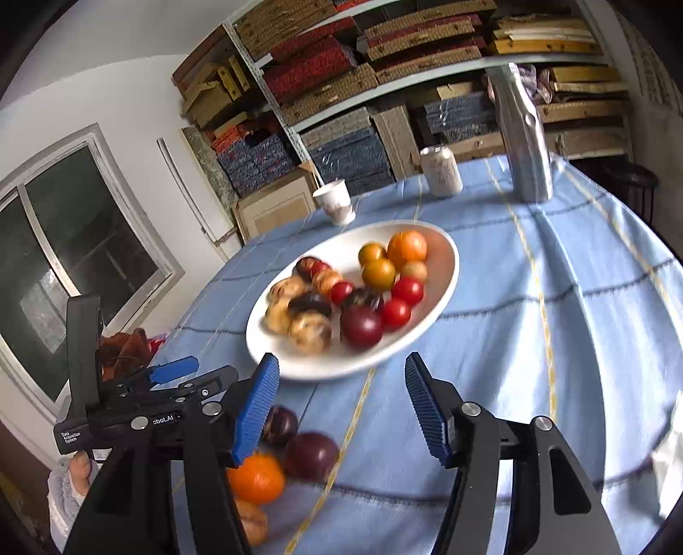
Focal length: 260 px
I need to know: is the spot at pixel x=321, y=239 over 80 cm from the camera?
no
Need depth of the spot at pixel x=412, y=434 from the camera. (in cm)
Around 16.2 cm.
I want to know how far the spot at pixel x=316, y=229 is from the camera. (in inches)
About 23.6 in.
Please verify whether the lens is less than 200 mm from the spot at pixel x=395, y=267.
no
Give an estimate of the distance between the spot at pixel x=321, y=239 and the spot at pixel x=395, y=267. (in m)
That's roughly 0.270 m.
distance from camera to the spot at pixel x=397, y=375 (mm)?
I'd estimate 208 mm.
